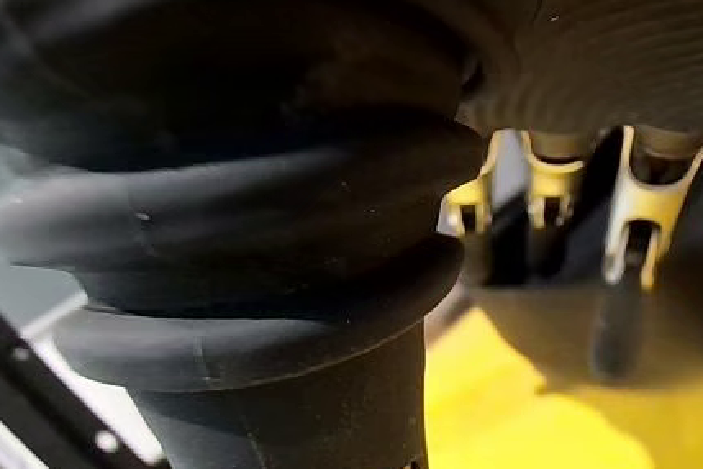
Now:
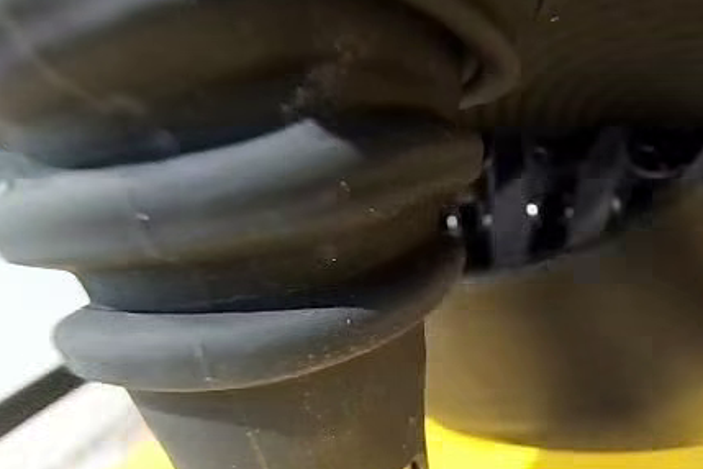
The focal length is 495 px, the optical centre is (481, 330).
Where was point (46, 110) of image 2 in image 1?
on the gripper
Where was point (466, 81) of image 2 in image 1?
on the gripper
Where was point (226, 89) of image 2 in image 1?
on the gripper
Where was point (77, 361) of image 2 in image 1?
on the gripper
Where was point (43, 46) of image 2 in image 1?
on the gripper
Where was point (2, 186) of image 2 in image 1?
on the gripper
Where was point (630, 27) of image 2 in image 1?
on the gripper
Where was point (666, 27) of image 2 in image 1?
on the gripper
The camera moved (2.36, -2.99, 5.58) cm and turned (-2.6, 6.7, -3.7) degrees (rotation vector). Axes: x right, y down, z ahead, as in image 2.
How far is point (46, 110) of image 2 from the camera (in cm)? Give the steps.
Same point in image 1: it moves with the camera, so can't triangulate
Depth ≈ 4.5 cm
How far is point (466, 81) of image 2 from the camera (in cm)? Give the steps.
Same point in image 1: it moves with the camera, so can't triangulate
Depth ≈ 6.9 cm
